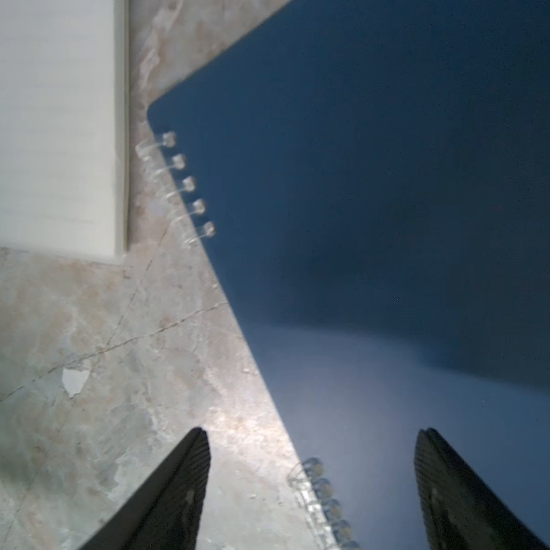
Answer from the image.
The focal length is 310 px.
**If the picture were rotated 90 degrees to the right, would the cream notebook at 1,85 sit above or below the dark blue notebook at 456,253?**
above

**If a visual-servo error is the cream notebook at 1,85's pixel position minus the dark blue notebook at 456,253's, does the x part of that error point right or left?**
left

